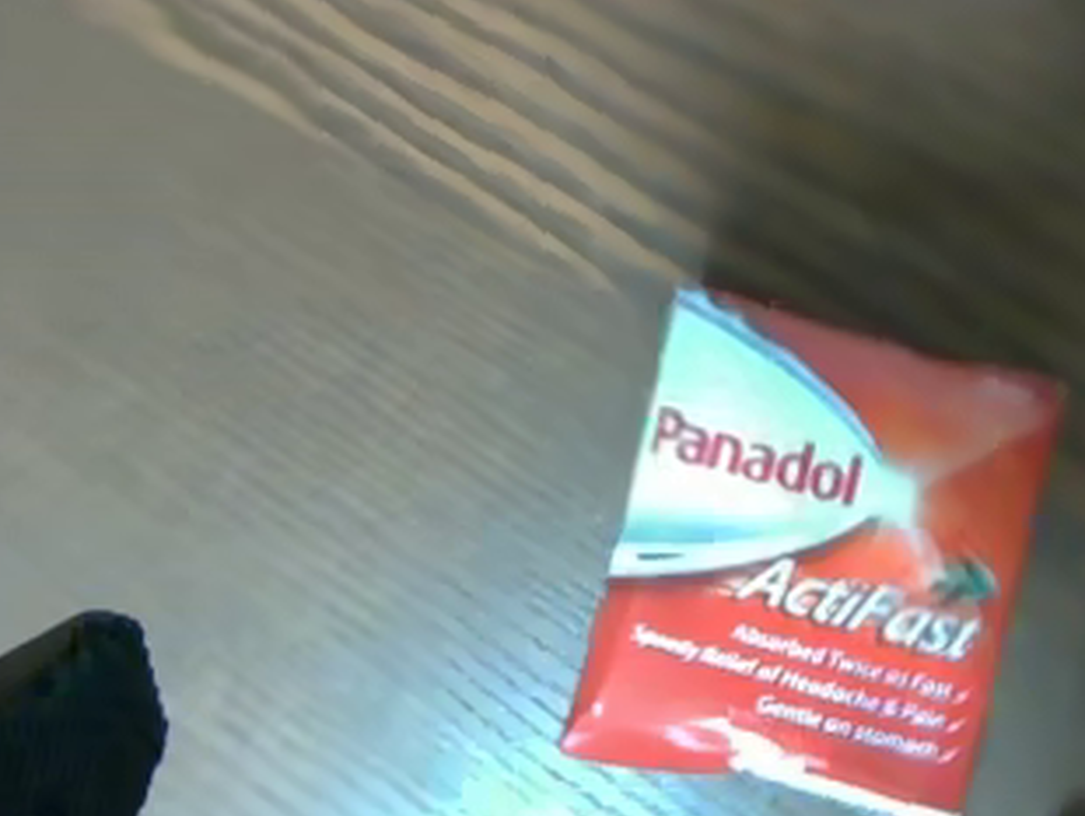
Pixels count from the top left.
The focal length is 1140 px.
[INFO] the red Panadol box at (817, 576) width across: 7 centimeters
[INFO] depth reading for the red Panadol box at (817, 576): 19 centimeters
